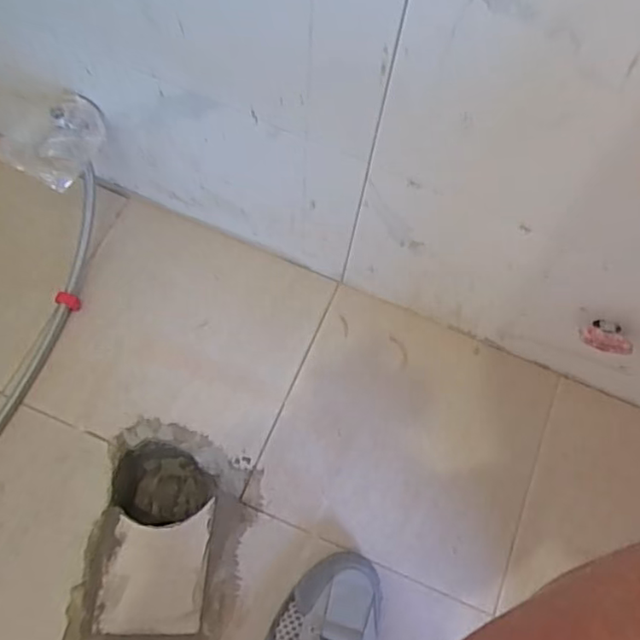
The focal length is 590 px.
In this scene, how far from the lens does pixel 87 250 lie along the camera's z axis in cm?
73.3

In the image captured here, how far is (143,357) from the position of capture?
70.1 centimetres

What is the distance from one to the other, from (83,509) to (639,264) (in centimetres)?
59.5

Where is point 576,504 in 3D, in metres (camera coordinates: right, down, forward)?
(0.304, 0.219, 0.698)

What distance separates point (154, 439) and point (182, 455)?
50 mm

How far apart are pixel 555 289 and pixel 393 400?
0.802 feet

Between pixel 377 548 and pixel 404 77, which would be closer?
pixel 404 77

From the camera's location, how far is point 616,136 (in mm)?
357

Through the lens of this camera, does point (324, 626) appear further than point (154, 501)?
No

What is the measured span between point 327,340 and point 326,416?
3.68 inches

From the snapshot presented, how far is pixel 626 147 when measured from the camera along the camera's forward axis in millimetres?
358

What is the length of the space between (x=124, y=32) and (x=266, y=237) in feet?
0.96

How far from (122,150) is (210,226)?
150 millimetres

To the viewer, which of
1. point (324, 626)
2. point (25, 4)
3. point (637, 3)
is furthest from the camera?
point (324, 626)

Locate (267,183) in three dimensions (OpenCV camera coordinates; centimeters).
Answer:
(-5.4, -14.1, 60.8)

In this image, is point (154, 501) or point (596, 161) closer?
point (596, 161)

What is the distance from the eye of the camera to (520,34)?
32.3 cm

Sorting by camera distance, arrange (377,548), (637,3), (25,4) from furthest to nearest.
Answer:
1. (377,548)
2. (25,4)
3. (637,3)

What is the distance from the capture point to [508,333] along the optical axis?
0.69m

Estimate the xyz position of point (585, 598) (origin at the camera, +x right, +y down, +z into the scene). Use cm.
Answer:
(9.3, 9.7, 20.7)

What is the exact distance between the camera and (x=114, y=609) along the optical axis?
63.4 cm

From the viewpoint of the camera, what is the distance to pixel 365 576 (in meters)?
0.62

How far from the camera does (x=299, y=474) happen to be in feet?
2.23
